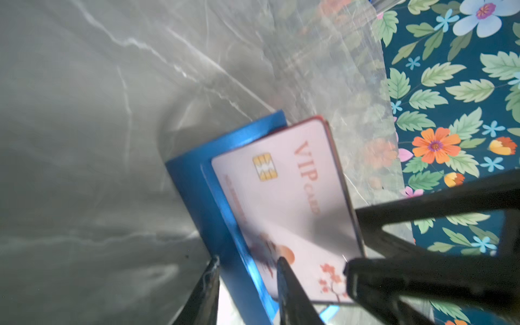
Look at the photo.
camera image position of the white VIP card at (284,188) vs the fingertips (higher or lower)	higher
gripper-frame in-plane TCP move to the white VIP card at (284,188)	right by 1.4 cm, then up by 4.3 cm
